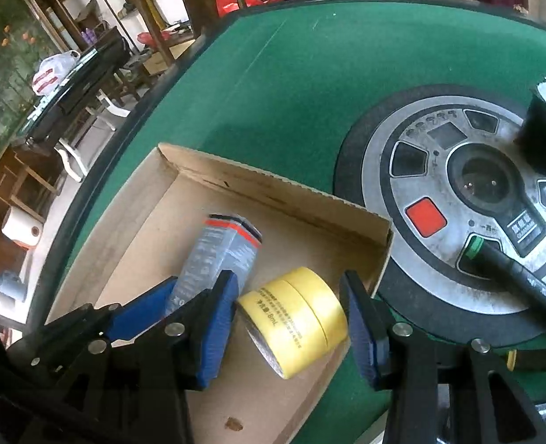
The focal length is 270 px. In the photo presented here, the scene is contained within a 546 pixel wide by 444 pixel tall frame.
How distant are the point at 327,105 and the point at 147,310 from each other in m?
0.22

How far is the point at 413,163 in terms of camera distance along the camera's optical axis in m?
0.18

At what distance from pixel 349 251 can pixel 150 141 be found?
10.77 inches

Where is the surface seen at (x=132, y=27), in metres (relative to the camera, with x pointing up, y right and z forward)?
(1.937, -1.461, 1.963)

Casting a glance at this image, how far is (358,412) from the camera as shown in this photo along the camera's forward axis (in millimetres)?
118

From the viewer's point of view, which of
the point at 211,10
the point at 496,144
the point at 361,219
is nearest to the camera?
the point at 361,219

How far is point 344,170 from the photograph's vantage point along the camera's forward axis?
19.4cm

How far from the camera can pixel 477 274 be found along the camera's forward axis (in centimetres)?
12.8

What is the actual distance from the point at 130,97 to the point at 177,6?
0.99 m

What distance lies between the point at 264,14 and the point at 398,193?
47.2 centimetres

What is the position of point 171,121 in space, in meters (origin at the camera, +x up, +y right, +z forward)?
(0.124, -0.129, 0.309)

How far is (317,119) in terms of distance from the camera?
22.8cm

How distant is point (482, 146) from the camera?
16.1 centimetres

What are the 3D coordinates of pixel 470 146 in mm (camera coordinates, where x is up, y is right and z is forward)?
(58, 153, 165)

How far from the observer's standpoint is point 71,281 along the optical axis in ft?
0.61

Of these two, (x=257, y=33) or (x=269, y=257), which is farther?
(x=257, y=33)

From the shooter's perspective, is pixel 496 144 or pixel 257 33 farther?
pixel 257 33

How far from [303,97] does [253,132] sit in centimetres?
6.3

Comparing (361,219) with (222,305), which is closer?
(222,305)

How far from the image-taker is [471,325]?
11.7 centimetres

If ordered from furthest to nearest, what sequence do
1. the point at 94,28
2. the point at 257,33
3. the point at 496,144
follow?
the point at 94,28 > the point at 257,33 > the point at 496,144

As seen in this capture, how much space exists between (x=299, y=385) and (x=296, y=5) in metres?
0.57

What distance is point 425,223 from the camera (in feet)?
0.51
